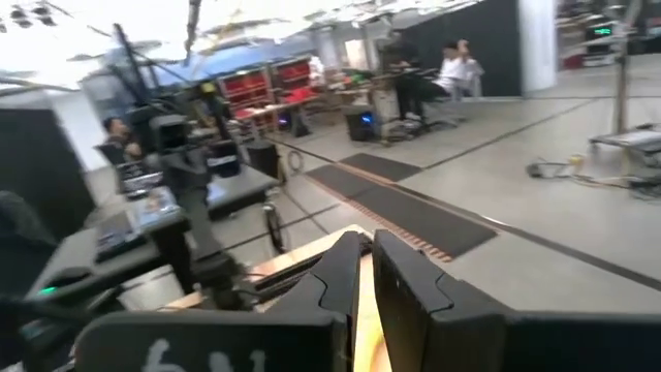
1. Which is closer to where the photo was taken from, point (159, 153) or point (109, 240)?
point (159, 153)
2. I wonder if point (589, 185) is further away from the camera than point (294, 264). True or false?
true
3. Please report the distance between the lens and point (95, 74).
around 451.6 cm
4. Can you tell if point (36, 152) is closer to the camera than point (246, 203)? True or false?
false
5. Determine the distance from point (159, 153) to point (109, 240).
around 83.0 cm
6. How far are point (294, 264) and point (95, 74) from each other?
around 511.0 cm
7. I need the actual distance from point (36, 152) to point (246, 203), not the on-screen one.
around 382.3 cm
